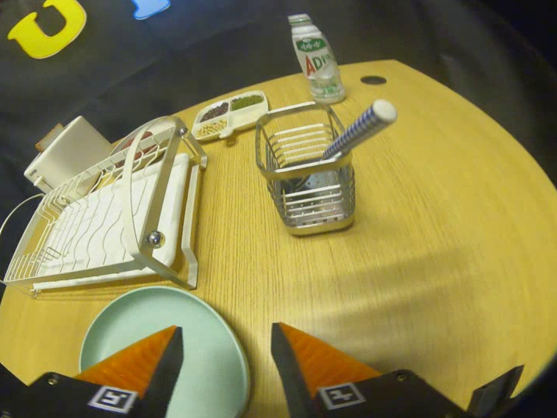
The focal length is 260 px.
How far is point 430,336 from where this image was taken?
140mm

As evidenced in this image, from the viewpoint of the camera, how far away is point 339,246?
0.226 m

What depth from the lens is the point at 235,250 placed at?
259 millimetres

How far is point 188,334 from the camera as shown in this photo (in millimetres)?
193

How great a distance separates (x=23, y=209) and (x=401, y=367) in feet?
4.029

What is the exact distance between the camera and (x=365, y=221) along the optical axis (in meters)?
0.238

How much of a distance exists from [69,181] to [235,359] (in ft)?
1.694

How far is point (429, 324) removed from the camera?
148mm

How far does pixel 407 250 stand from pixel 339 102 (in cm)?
33.1

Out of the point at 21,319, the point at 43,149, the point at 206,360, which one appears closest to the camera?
the point at 206,360

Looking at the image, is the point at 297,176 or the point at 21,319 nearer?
the point at 297,176

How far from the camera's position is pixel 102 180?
0.501 meters

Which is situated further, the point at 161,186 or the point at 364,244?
the point at 161,186

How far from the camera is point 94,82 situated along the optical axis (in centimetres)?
53.8

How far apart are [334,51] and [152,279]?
78.0cm

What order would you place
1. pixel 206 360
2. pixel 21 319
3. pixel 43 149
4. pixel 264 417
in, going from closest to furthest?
pixel 264 417
pixel 206 360
pixel 21 319
pixel 43 149

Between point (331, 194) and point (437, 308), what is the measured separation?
139 mm

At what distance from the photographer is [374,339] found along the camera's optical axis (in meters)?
0.155

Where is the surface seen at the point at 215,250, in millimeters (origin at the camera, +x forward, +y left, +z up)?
(267, 67, -51)

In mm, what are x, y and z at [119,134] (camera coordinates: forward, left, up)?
(703, 513, 302)

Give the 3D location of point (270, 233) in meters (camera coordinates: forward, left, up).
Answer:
(0.261, 0.008, -0.029)

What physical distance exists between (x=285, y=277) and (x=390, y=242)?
0.101 metres

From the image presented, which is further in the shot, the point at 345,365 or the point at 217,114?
the point at 217,114
